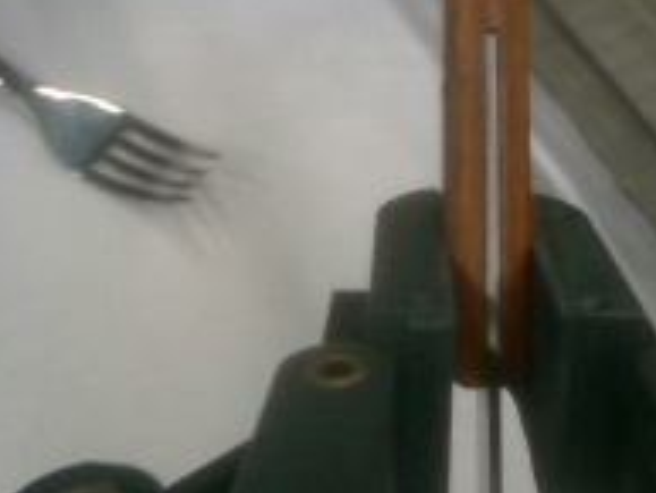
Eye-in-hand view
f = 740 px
Prompt: Estimate the camera's range to the wooden-handled utensil at 491,49.
Response: 0.085 m

Prompt: Less than 0.14 m from the camera: is that where point 11,5 is? Write 1 for yes and 0 for no.
Response: 0

Prompt: What's the camera depth reading for point 300,11?
Response: 0.238 m

Prompt: Depth reading at point 5,392?
Response: 0.198 m

Prompt: How far from the camera would you say point 243,226 is?
Response: 0.210 m

Prompt: Compare the depth of point 1,351 and point 358,402; which is closer to the camera?
Response: point 358,402

